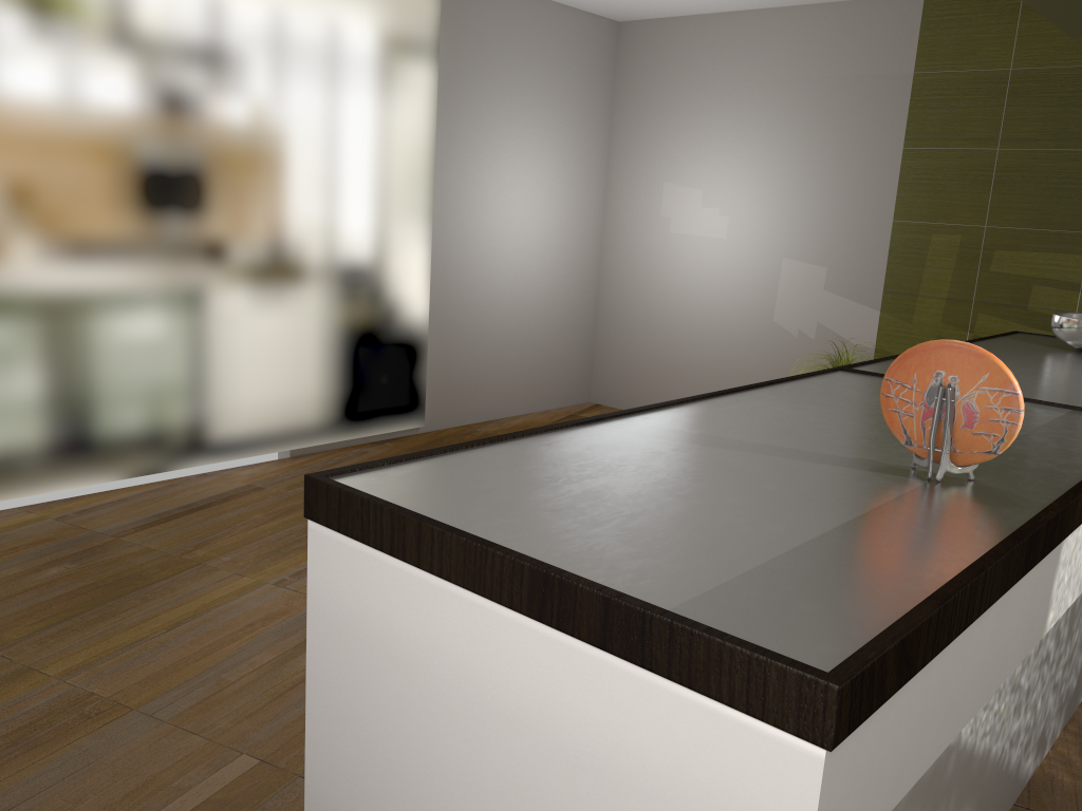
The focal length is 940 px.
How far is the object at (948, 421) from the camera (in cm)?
127.3
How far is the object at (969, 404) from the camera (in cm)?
126.4
